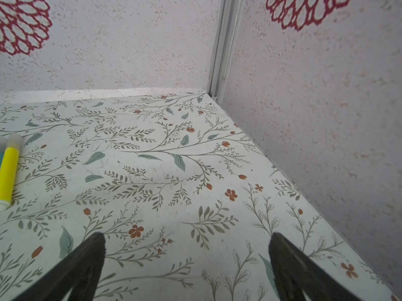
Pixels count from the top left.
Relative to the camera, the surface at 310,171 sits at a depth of 304 mm.
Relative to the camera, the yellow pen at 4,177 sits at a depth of 188 mm.
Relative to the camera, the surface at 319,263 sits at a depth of 191 mm.
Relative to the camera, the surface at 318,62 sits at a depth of 267 mm.
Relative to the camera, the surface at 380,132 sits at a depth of 219 mm.
